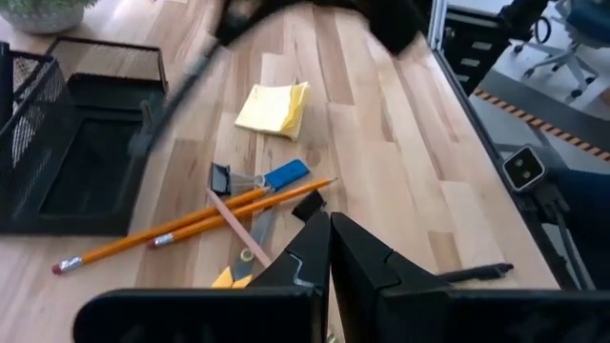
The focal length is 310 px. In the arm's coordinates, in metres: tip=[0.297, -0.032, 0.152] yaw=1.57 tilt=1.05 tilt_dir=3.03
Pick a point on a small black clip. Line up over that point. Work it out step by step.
Small black clip: pixel (219, 178)
Where the gripper would land: (281, 334)
Gap right in the picture ≈ -0.068 m
Gap up in the picture ≈ 0.134 m
Picture right, in the arm's axes = (cos(yaw), sin(yaw)) = (cos(1.57), sin(1.57)) = (0.001, 1.000)
Picture up, in the arm's axes = (-sin(yaw), cos(yaw)) = (-1.000, 0.001)
Move = gap right * picture right + gap up * picture up = -0.068 * (0.001, 1.000) + 0.134 * (-1.000, 0.001) = (-0.134, -0.068) m
Target = tip + move = (0.297, -0.032) + (-0.134, -0.068) = (0.163, -0.100) m
Distance to move = sqrt((-0.134)^2 + (-0.068)^2) = 0.150 m
Lined up before the move (within 0.02 m)? 0.150 >= 0.02, so no
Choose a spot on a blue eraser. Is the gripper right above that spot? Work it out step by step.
Blue eraser: pixel (285, 175)
Where the gripper would land: (281, 334)
Gap right in the picture ≈ -0.004 m
Gap up in the picture ≈ 0.149 m
Picture right, in the arm's axes = (cos(yaw), sin(yaw)) = (cos(1.57), sin(1.57)) = (0.001, 1.000)
Picture up, in the arm's axes = (-sin(yaw), cos(yaw)) = (-1.000, 0.001)
Move = gap right * picture right + gap up * picture up = -0.004 * (0.001, 1.000) + 0.149 * (-1.000, 0.001) = (-0.149, -0.004) m
Target = tip + move = (0.297, -0.032) + (-0.149, -0.004) = (0.148, -0.036) m
Distance to move = sqrt((-0.149)^2 + (-0.004)^2) = 0.149 m
Lined up (within 0.02 m)? 0.149 >= 0.02, so no
